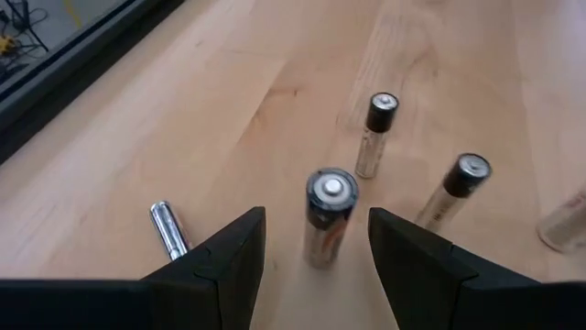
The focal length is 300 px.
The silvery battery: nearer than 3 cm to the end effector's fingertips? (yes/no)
No.

